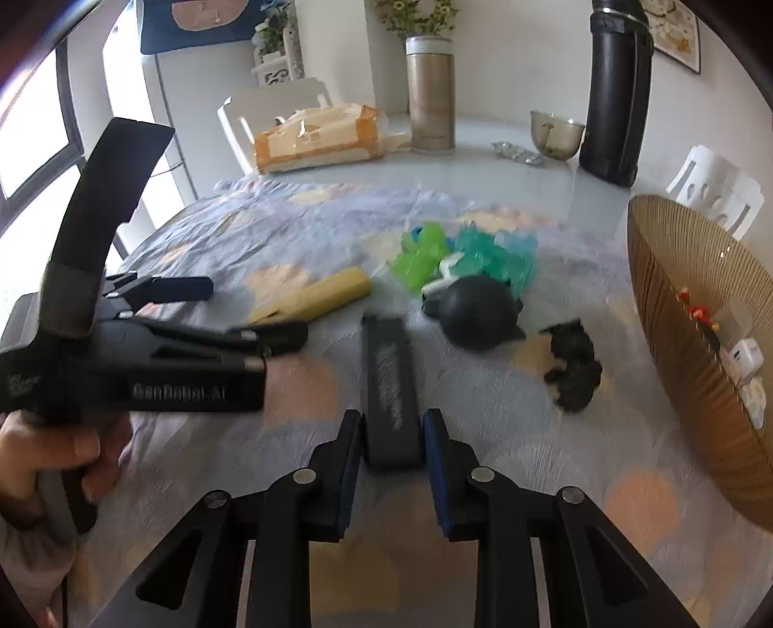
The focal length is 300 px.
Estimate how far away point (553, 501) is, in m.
0.07
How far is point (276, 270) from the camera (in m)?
0.21
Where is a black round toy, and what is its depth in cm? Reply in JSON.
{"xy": [479, 312], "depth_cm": 13.2}
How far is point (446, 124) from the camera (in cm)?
35.2
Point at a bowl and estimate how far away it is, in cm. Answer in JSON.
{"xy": [556, 138], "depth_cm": 35.9}
